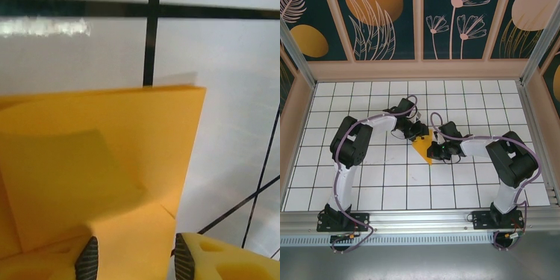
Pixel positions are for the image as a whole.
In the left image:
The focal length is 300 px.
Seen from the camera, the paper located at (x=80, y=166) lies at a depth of 8 centimeters.
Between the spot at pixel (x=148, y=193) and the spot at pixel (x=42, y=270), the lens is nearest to the spot at pixel (x=42, y=270).
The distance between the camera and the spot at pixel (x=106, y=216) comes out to 9 centimeters.
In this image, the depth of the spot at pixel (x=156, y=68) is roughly 9 centimeters.
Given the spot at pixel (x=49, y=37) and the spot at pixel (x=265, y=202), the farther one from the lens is the spot at pixel (x=265, y=202).
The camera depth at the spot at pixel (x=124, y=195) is 9 centimeters.
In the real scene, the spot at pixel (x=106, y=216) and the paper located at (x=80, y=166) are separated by 2 centimeters, point to point.
